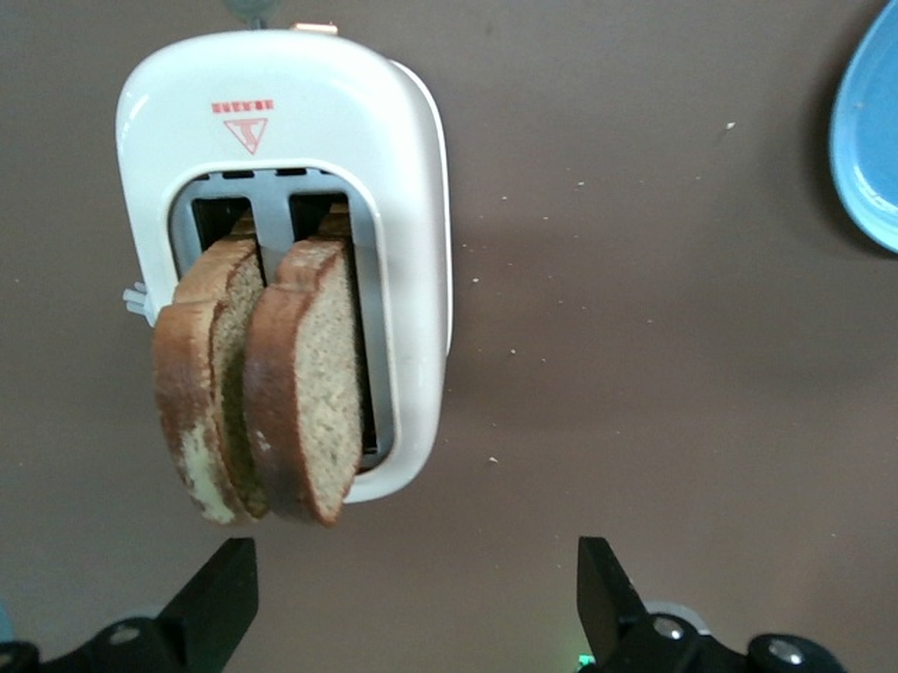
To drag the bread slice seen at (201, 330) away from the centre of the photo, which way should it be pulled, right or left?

Left

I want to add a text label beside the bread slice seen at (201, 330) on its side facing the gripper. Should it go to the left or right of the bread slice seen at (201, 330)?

Right

